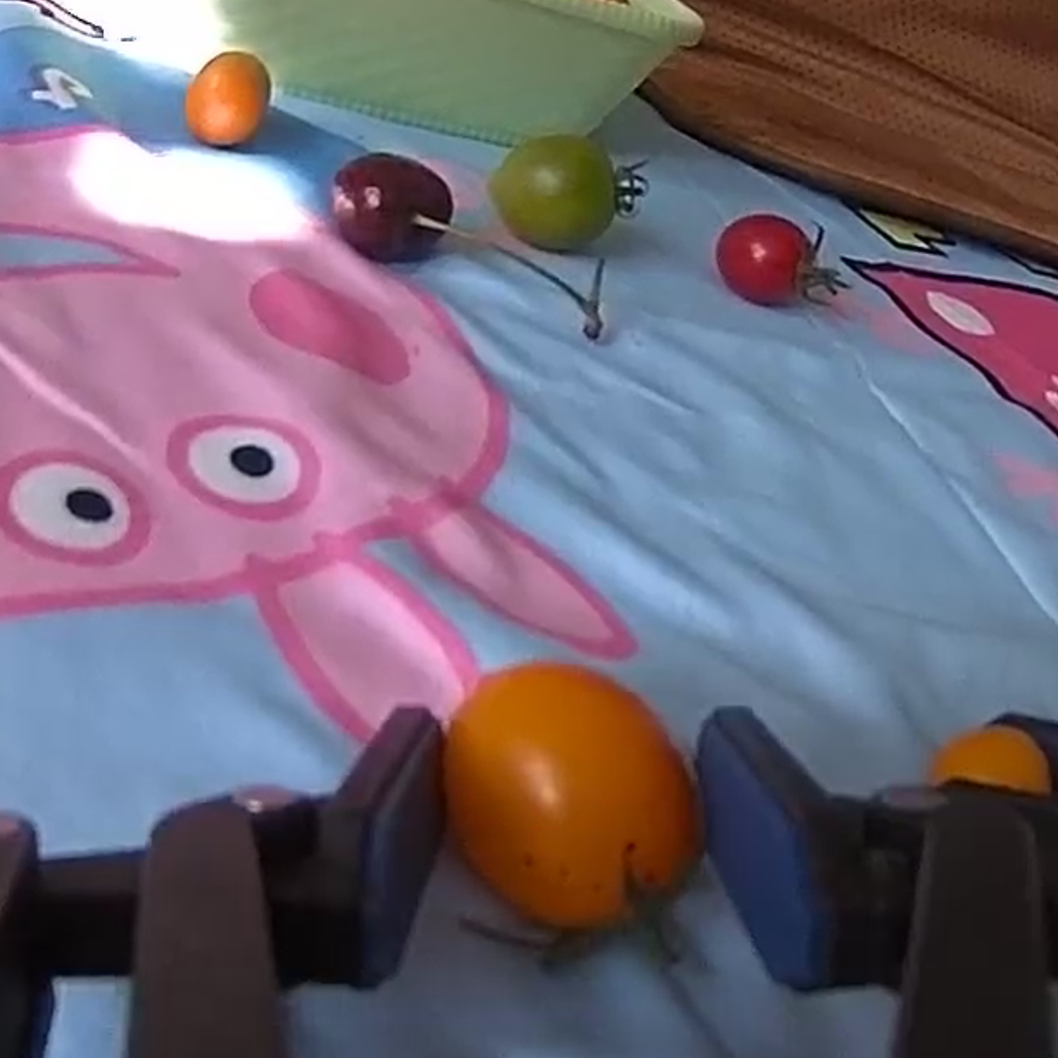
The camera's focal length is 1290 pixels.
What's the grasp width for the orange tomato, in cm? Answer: 2.9 centimeters
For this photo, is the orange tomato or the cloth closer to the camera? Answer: The orange tomato
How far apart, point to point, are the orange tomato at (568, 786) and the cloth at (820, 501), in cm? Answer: 14.2 centimeters
